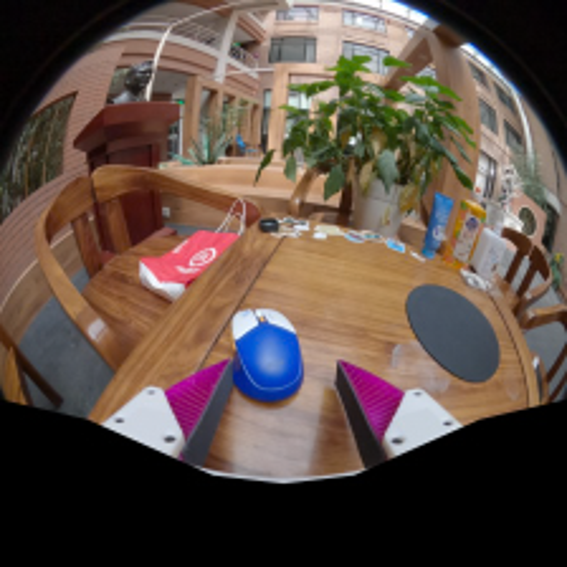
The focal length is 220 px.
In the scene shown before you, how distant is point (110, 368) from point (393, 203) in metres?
0.988

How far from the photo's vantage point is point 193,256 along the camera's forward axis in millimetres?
604

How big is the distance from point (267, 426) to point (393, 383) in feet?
0.444

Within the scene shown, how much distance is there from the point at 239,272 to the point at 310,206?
4.050ft

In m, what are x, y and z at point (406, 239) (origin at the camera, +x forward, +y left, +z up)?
(1.369, -0.860, 0.307)

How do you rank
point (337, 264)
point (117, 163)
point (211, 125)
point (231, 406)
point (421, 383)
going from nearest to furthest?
point (231, 406), point (421, 383), point (337, 264), point (117, 163), point (211, 125)

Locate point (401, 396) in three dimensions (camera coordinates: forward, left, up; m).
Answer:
(0.095, -0.063, -0.061)

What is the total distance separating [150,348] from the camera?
0.202 m

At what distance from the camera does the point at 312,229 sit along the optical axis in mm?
494

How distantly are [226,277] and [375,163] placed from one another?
0.701 meters

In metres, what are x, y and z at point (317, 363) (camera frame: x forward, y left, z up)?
(0.214, -0.034, -0.082)

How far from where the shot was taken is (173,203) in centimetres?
173.0

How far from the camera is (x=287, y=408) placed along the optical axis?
6.74 inches

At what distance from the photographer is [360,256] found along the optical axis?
0.407m

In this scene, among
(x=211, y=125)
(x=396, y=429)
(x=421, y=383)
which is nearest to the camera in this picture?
(x=396, y=429)

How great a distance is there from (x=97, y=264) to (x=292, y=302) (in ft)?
2.430

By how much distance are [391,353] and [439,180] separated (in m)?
1.626

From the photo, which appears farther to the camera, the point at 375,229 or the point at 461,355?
the point at 375,229

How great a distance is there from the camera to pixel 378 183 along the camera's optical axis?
74.8 cm

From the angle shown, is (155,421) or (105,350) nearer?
(155,421)

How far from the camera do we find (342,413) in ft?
0.550

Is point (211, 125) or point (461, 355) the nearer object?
point (461, 355)

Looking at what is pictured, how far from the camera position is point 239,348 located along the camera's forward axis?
187mm
